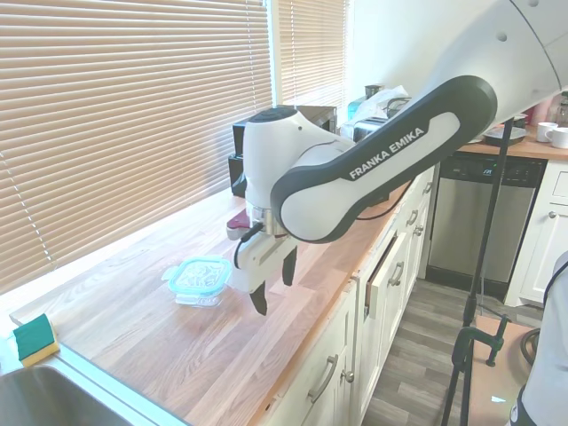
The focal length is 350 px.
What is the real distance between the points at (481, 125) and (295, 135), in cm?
22.0
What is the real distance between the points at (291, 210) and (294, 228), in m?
0.02
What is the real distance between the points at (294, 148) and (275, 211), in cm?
10.1
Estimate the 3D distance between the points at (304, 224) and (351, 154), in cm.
9.3
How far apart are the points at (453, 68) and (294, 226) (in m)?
0.23
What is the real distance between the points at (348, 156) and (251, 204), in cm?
20.2
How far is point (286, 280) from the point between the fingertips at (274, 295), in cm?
4.1
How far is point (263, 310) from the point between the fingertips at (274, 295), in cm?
5.0
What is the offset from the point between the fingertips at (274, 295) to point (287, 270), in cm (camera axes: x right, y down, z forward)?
2.4, -4.6, 1.0
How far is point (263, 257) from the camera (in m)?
0.55
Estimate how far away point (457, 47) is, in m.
0.34
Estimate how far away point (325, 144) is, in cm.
46.4
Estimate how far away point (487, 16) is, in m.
0.34
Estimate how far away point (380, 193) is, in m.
0.37
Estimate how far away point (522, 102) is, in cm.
33.6
